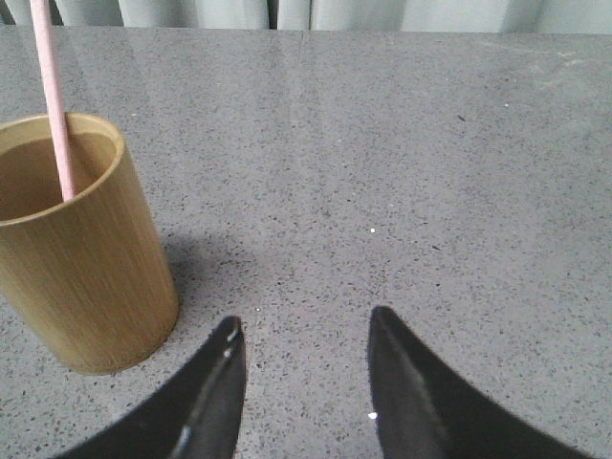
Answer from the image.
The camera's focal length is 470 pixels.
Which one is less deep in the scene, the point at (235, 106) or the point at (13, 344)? the point at (13, 344)
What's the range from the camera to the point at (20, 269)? around 20.3 centimeters
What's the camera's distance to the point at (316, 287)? around 31.9 centimeters
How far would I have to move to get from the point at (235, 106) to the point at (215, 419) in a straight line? around 42.9 centimeters
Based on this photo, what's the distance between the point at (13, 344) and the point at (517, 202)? around 36.8 centimeters
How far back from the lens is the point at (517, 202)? around 37.4 centimeters
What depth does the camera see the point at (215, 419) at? around 7.9 centimeters
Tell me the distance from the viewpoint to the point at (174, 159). around 42.0 centimeters
